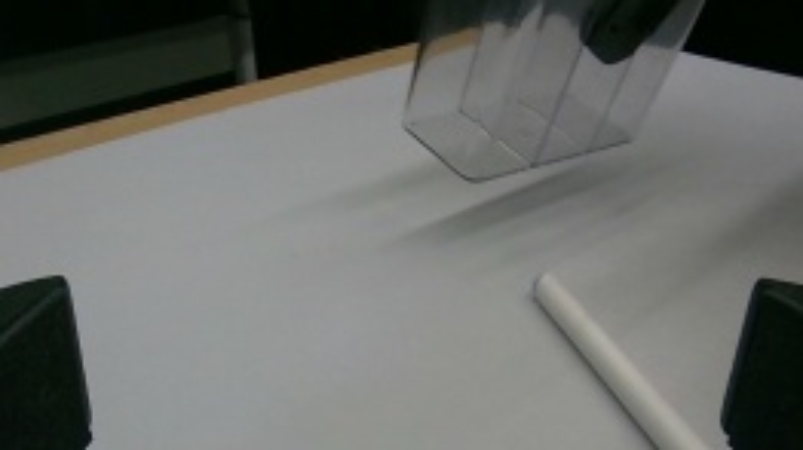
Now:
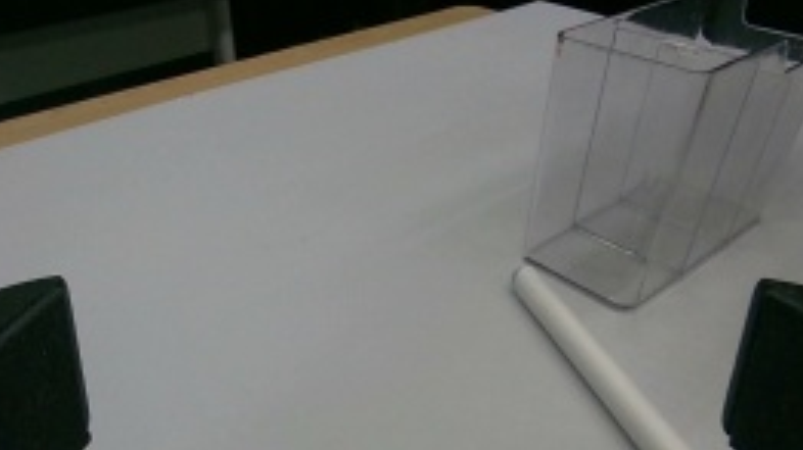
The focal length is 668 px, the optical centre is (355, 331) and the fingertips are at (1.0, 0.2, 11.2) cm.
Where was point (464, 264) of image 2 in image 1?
[483, 272]
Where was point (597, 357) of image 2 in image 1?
[615, 359]
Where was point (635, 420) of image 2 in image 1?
[651, 418]
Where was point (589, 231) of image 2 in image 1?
[604, 239]
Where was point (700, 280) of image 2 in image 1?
[703, 283]
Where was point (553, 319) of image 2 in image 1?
[572, 323]
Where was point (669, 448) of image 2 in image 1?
[686, 445]
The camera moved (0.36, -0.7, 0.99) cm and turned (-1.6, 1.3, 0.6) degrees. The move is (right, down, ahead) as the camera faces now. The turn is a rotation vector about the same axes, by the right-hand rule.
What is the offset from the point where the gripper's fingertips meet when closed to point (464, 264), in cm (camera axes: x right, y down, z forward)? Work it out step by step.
Match in image 1: (483, 272)
Lens distortion: small
With the camera's turn undone = (483, 272) rotated by (1.6, -1.3, -0.6) degrees = (467, 252)
Shift in y = 252 - 264 = -12 px
Pixels from centre = 252 - 331 = -79 px
Depth = (focal length * move down - pixels from centre * move ahead) / shift = (668 * (-0.7) - (-79) * 0.99) / (-12) = (-467.6 - (-78.21)) / (-12) = -389.39 / (-12) = 32.4 cm
Right of the camera = (x - centre x) * depth / focal length = (464 - 355) * 32.4 / 668 = 5.3 cm
Down from the camera = (y - centre y) * depth / focal length = (264 - 331) * 32.4 / 668 = -3.2 cm
From the fingertips = (right, down, depth) - fingertips = (5.3, -3.2, 32.4) - (1.0, 0.2, 11.2) = (4.3, -3.4, 21.2) cm
Between the fingers? no
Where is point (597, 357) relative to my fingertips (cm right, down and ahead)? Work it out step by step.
Match in image 1: (615, 359)
Lens distortion: small
With the camera's turn undone = (615, 359) rotated by (1.6, -1.3, -0.6) degrees = (598, 338)
Shift in y = 338 - 357 = -19 px
Pixels from centre = 338 - 331 = 7 px
Depth = (focal length * move down - pixels from centre * move ahead) / shift = (668 * (-0.7) - 7 * 0.99) / (-19) = (-467.6 - 6.93) / (-19) = -474.53 / (-19) = 25.0 cm
Right of the camera = (x - centre x) * depth / focal length = (597 - 355) * 25.0 / 668 = 9.1 cm
Down from the camera = (y - centre y) * depth / focal length = (357 - 331) * 25.0 / 668 = 1.0 cm
From the fingertips = (right, down, depth) - fingertips = (9.1, 1.0, 25.0) - (1.0, 0.2, 11.2) = (8.1, 0.8, 13.8) cm
Between the fingers? no
